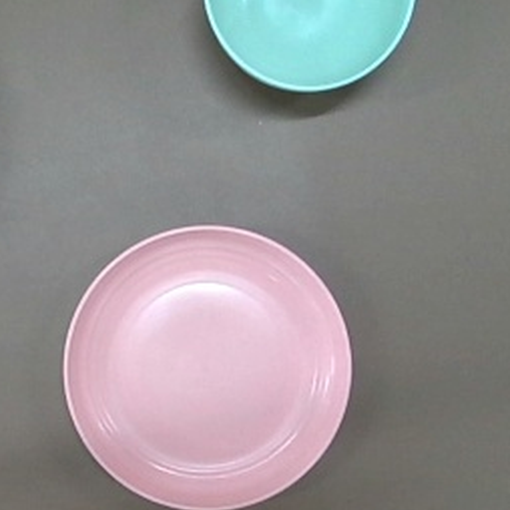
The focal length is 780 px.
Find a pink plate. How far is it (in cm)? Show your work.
Pixel: (207, 368)
Edge pixels: (63, 368), (350, 368)
Apparent span = 350 - 63 = 287 px
Actual span ≈ 19.8 cm
Depth = focal length × actual span / apparent span = 780 × 19.8 / 287 = 53.8 cm
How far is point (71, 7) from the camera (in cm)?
54.5
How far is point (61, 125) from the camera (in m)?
0.552
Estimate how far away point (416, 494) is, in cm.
56.5
